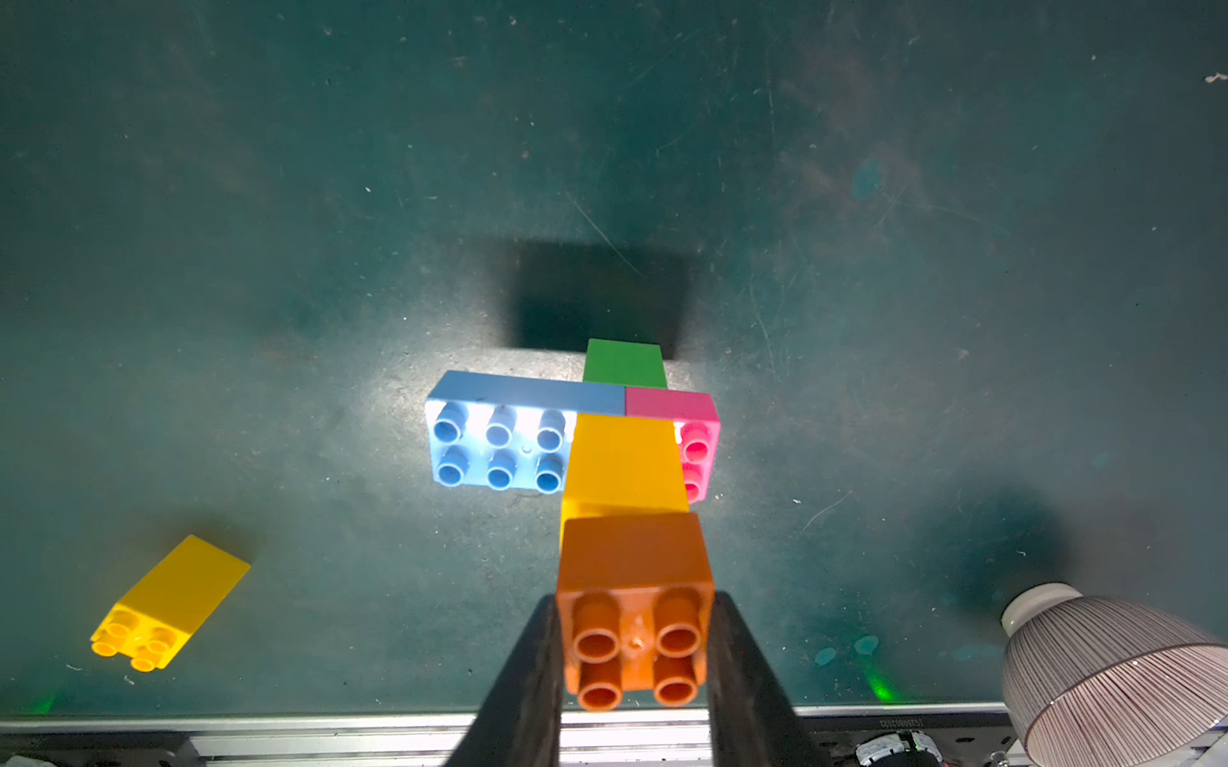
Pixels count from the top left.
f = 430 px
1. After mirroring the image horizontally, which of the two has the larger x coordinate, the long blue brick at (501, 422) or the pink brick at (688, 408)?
the long blue brick
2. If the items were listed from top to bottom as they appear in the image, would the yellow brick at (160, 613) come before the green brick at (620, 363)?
no
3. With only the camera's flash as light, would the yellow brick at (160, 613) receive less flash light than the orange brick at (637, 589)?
yes
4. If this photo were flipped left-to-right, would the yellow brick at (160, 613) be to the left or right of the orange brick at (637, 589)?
right
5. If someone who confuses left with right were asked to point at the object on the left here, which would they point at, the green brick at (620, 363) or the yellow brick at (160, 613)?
the green brick
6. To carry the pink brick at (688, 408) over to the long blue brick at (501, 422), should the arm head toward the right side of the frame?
no
